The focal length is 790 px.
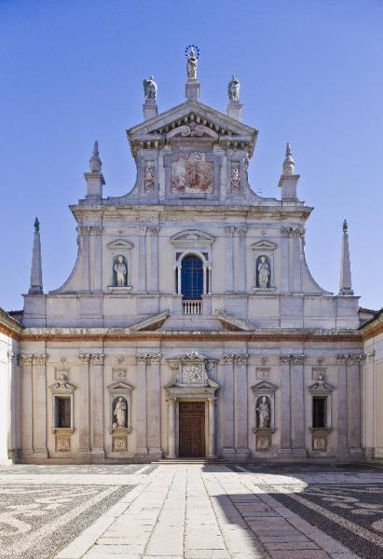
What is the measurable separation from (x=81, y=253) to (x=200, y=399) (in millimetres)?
9008

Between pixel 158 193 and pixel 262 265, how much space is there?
615cm

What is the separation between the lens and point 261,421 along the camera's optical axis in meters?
37.6

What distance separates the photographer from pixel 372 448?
3609 centimetres

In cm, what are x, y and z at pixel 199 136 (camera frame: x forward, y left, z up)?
(3906, -41, 705)

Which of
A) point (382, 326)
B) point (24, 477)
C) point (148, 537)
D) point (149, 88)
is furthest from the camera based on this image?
point (149, 88)

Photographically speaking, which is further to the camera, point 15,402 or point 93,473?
point 15,402

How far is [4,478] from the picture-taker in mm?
25438

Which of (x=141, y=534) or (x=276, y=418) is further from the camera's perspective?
(x=276, y=418)

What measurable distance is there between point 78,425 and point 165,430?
4112 mm

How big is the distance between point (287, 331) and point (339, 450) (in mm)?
6161

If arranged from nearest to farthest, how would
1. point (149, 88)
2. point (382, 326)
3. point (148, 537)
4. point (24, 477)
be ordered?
1. point (148, 537)
2. point (24, 477)
3. point (382, 326)
4. point (149, 88)

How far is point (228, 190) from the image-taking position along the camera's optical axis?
38844mm

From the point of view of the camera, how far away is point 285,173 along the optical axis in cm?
3919

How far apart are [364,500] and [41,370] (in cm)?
2307

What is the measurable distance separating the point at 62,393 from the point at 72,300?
4.46 meters

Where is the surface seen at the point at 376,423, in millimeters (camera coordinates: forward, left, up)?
(35406, -8281, -6429)

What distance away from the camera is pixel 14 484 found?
2289 centimetres

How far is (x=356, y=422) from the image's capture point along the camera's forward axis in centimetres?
3781

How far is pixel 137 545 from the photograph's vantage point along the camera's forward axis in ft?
36.8

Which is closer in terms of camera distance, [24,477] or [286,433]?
[24,477]

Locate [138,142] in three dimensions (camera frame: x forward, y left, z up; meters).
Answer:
(38.88, 2.60, 6.74)

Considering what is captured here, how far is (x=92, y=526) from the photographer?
13000 mm
